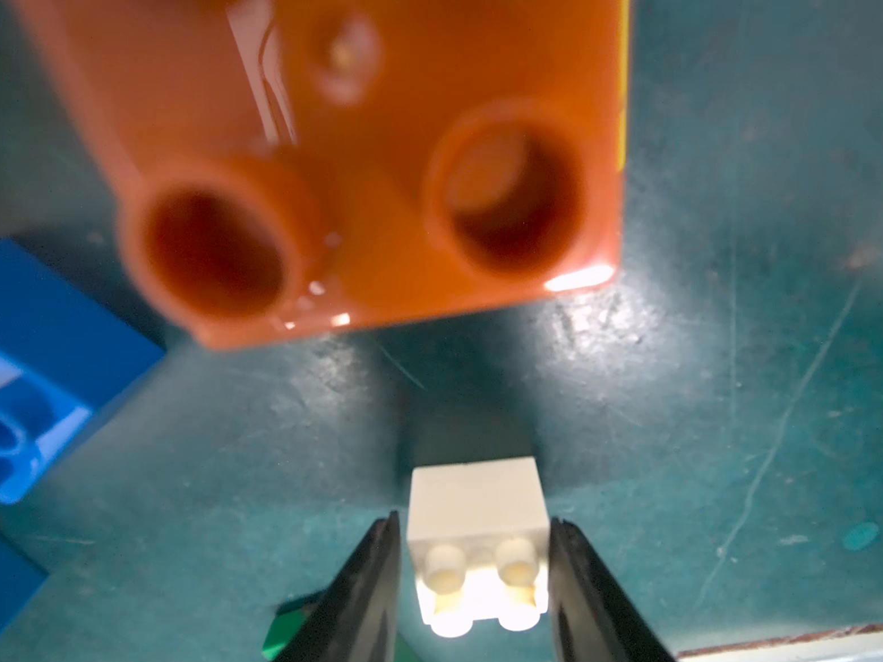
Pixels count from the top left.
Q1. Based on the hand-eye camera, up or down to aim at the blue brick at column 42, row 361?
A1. Up

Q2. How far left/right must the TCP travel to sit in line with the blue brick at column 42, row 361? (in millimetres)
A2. Left by 71 millimeters

